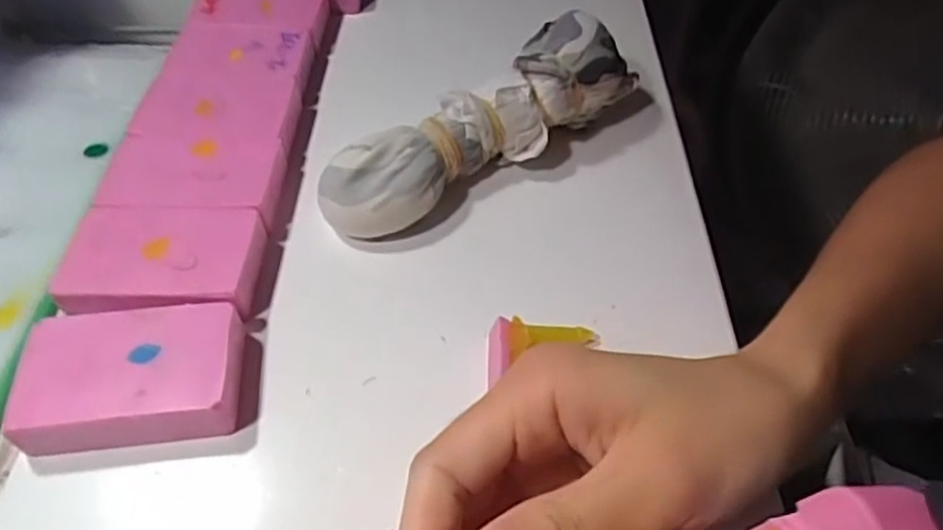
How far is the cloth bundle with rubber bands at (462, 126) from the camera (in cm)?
30.8
